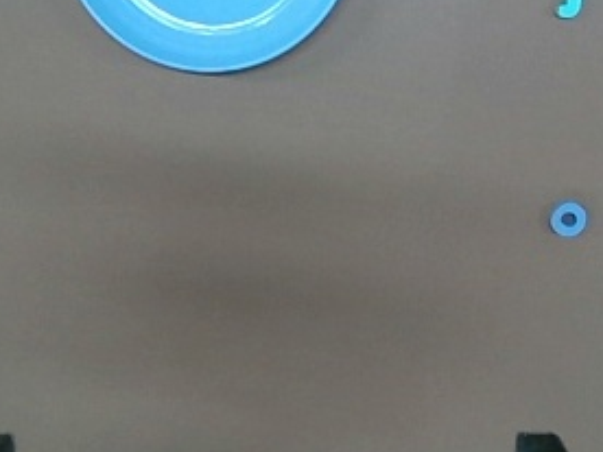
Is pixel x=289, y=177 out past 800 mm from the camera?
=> no
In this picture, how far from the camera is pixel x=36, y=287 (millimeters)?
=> 632 mm
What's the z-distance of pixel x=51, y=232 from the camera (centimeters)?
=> 62 cm
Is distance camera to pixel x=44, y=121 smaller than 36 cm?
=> no
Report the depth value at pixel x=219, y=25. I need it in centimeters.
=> 57 cm
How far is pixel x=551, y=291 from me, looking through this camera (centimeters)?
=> 62 cm
